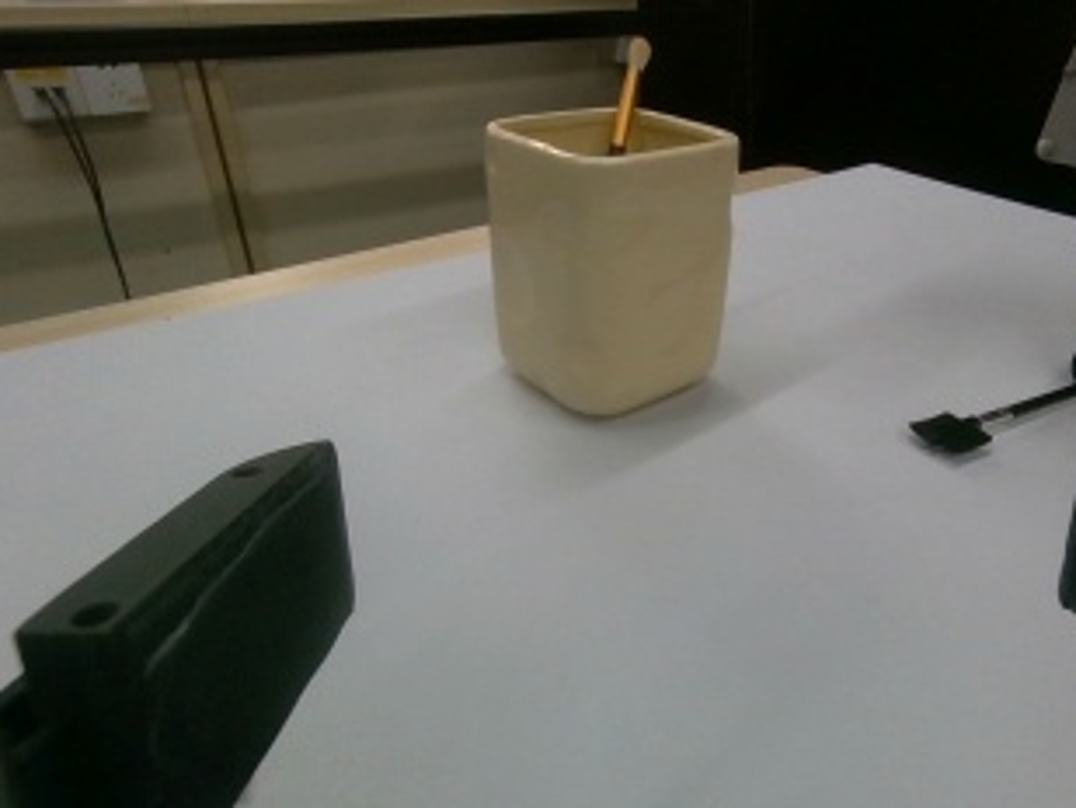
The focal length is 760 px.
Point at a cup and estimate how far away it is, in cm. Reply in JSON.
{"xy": [611, 224], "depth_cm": 26.7}
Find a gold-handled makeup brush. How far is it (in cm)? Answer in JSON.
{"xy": [638, 57], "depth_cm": 32.9}
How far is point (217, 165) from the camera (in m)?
1.30
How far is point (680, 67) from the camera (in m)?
1.41
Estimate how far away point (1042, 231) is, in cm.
54.6
